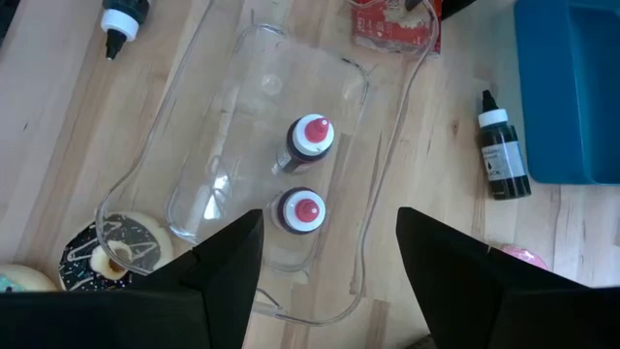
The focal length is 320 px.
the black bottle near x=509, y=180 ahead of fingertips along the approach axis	203 mm
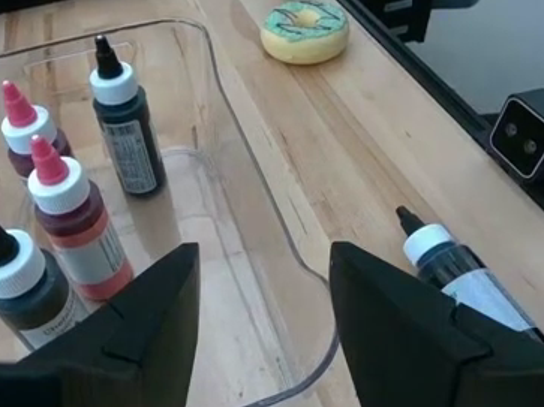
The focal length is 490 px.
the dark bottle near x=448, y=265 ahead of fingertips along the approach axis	133 mm
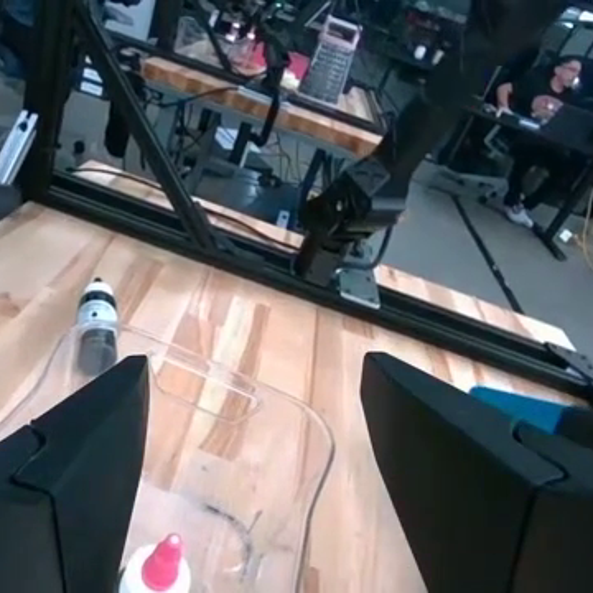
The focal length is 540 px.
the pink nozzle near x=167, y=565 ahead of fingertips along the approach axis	61 mm
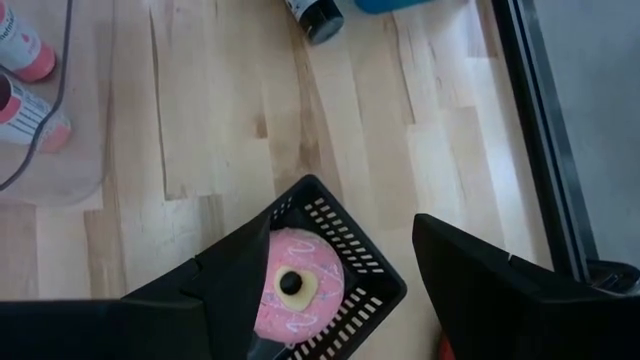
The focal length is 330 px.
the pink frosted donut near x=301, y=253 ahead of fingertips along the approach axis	111 mm
